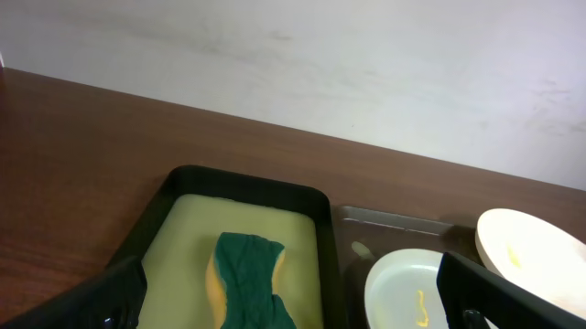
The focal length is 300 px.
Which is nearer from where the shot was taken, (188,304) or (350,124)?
(188,304)

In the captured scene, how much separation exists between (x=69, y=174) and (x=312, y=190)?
0.301 m

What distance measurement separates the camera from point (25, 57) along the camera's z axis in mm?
576

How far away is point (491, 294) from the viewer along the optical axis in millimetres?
71

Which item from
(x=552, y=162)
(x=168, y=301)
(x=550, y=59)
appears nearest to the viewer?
(x=168, y=301)

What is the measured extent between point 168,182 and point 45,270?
0.133 m

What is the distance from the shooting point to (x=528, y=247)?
410mm

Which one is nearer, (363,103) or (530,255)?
(530,255)

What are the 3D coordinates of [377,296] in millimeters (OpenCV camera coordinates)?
(84, 133, 298)

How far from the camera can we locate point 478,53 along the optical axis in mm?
551

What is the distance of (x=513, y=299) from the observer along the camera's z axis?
66 millimetres

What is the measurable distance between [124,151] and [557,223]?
0.742m

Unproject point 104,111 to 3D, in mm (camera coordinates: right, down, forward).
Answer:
(-336, -96, 523)

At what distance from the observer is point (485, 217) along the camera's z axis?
1.336 feet

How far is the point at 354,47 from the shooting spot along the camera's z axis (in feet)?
1.810

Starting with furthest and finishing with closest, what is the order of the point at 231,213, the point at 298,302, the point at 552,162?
the point at 552,162
the point at 231,213
the point at 298,302

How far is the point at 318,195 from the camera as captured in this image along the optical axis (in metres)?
0.368

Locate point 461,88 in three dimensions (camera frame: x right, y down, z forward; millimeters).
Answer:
(333, -153, 584)

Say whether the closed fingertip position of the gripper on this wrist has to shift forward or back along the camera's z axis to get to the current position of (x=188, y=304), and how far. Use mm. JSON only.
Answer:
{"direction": "forward", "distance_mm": 155}

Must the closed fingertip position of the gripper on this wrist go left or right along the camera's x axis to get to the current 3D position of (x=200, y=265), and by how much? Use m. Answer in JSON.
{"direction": "left", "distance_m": 0.089}

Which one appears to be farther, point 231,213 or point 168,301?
point 231,213

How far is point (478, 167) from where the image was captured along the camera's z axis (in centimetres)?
67.8

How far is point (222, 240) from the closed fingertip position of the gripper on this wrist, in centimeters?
19.9

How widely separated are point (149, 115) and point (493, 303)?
581 millimetres

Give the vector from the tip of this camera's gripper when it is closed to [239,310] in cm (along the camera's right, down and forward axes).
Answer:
(-4.1, 7.9, 13.4)

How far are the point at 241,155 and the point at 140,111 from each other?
22.5cm

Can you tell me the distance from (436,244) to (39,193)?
0.485 metres
